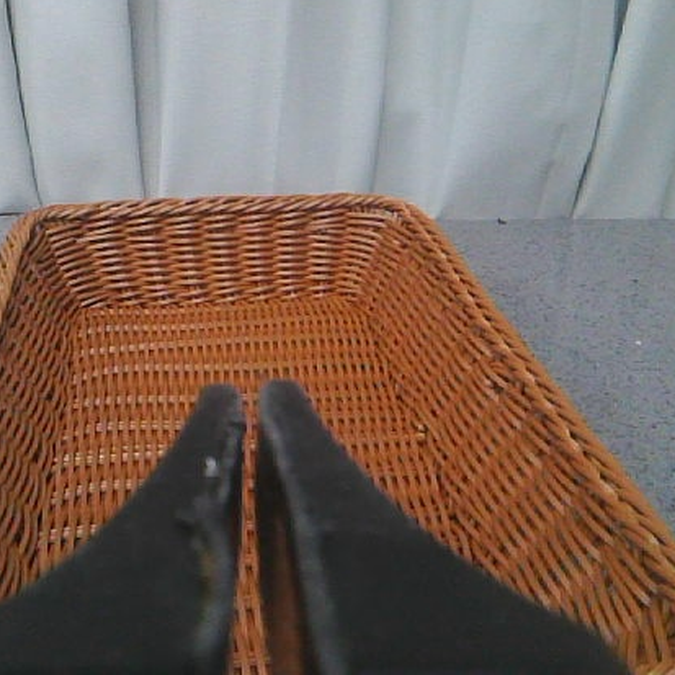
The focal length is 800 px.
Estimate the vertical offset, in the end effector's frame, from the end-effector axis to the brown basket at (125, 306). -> Down: 13.2 centimeters
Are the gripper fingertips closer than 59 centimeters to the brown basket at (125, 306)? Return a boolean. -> True
